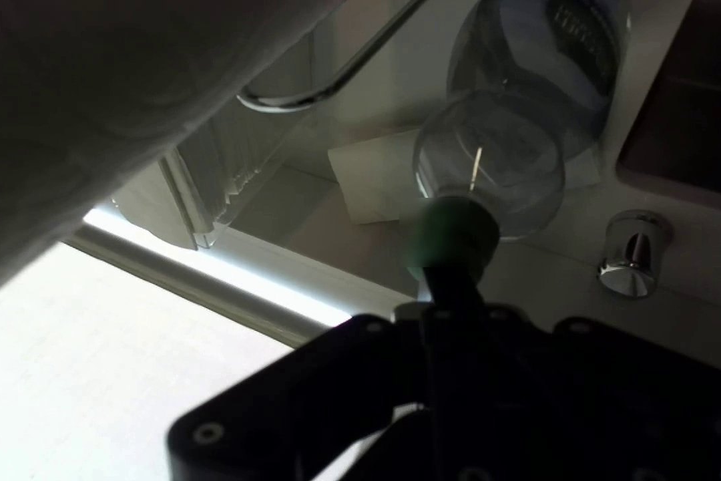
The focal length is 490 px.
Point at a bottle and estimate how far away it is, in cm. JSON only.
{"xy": [519, 122], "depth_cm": 19.0}
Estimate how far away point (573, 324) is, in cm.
12.2
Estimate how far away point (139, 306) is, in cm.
58.5
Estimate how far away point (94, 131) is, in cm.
7.6
